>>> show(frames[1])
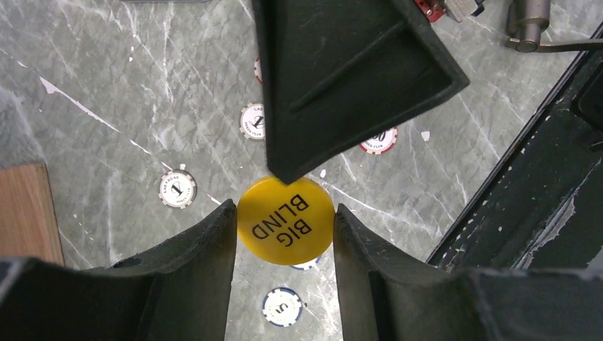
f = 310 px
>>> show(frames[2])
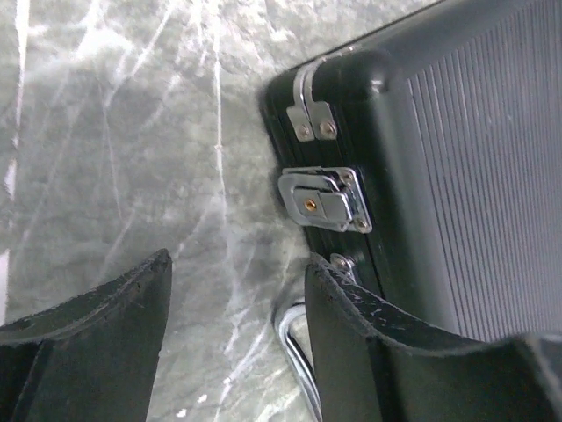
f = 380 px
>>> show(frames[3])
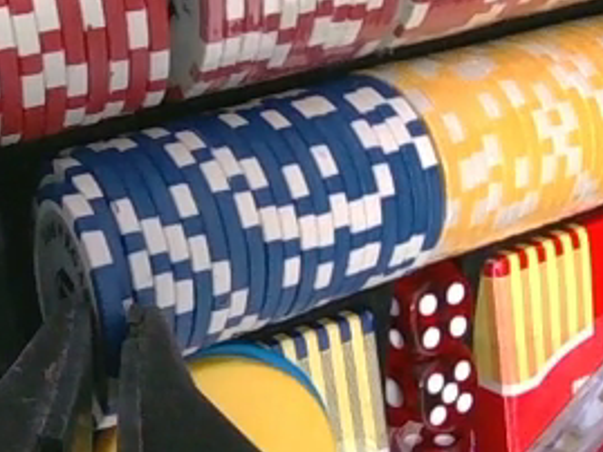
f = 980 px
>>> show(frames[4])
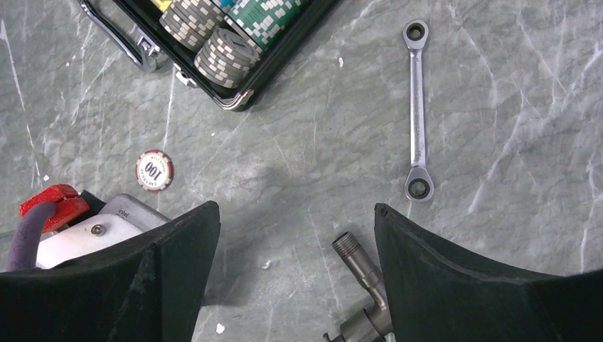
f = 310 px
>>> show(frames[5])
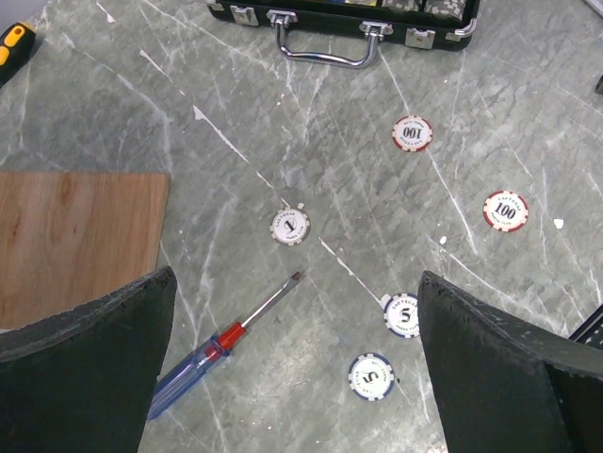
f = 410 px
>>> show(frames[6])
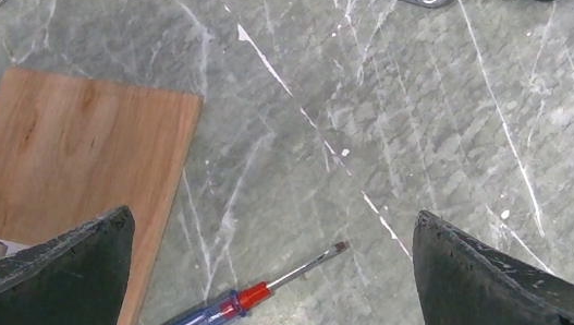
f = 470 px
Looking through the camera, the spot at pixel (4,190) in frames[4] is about 13 in away.
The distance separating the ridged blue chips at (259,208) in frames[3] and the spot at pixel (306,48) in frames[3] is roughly 1 in.
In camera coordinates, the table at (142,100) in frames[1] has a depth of 12 in.
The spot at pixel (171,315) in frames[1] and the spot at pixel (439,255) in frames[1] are 12 in apart.
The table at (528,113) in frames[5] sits 16 in from the camera.
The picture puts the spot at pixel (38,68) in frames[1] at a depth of 12 in.
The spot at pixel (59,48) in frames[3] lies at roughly 5 in from the camera.
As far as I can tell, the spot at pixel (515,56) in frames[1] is 11 in from the camera.
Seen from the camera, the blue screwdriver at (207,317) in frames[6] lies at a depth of 15 in.
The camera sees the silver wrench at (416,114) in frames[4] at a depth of 9 in.
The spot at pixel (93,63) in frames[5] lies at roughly 20 in from the camera.
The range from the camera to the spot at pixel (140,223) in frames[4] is 6 in.
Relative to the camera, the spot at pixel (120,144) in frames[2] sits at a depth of 5 in.
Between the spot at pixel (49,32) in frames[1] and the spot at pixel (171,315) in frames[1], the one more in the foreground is the spot at pixel (171,315) in frames[1].
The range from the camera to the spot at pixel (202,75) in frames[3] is 6 in.
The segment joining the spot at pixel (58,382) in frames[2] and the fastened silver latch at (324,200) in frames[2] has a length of 5 in.
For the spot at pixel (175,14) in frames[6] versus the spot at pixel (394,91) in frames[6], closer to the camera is the spot at pixel (394,91) in frames[6].
